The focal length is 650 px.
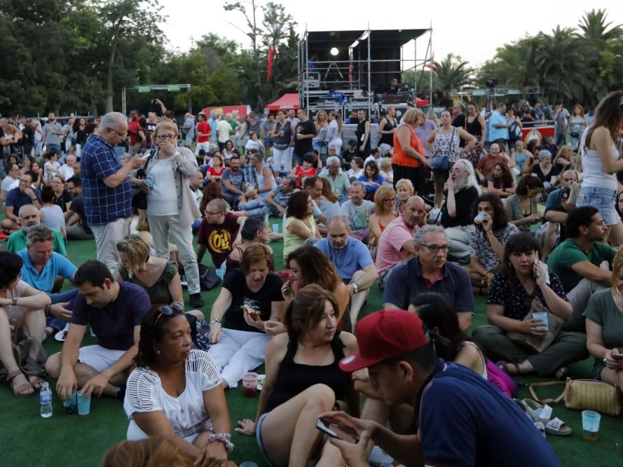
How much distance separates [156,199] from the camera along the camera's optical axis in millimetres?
6415

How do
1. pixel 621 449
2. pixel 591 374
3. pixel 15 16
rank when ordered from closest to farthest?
1. pixel 621 449
2. pixel 591 374
3. pixel 15 16

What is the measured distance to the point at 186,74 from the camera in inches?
2069

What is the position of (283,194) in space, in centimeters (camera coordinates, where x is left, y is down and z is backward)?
(46, -64, -1075)

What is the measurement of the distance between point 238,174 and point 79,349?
731 centimetres

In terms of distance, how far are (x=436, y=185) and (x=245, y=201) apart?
352cm

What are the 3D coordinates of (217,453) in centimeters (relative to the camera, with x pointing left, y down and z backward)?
(46, 109, -322)

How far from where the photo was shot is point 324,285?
4406 millimetres

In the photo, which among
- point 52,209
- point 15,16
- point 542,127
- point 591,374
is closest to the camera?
point 591,374

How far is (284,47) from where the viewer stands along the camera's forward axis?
50144 millimetres

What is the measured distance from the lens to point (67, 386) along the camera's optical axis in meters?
4.41

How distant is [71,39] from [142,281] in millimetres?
43247

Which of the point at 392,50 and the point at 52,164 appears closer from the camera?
the point at 52,164

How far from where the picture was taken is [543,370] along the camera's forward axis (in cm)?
474

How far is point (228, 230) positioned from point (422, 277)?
3.11 m

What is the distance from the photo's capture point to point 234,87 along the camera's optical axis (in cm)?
5093

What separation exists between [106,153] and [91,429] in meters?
2.68

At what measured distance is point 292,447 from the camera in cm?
330

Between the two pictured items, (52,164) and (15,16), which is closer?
(52,164)

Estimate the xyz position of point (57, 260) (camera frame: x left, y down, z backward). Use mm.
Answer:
(2318, 243, -5941)

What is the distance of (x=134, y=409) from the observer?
323cm

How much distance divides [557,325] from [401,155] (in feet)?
16.6
